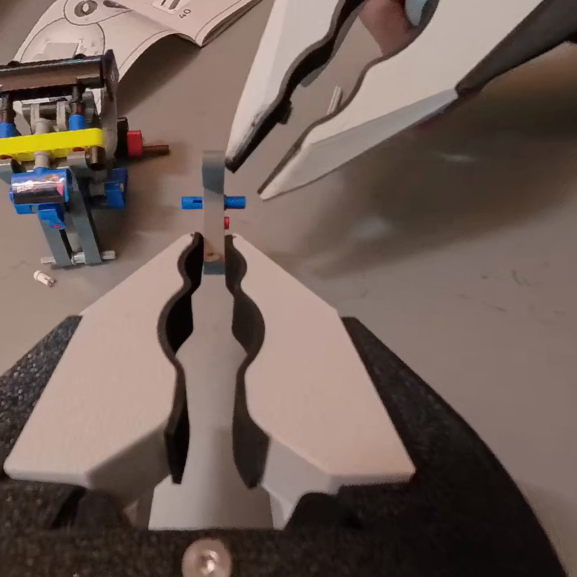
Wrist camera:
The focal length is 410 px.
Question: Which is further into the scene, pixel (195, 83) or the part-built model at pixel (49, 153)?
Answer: pixel (195, 83)

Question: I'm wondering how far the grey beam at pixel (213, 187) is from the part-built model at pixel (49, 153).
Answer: about 0.08 m

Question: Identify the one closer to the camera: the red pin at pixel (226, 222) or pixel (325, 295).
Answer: the red pin at pixel (226, 222)

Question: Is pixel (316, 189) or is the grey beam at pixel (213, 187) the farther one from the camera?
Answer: pixel (316, 189)

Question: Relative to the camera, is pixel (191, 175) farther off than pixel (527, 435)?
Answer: yes

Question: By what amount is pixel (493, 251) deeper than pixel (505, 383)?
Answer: about 0.03 m

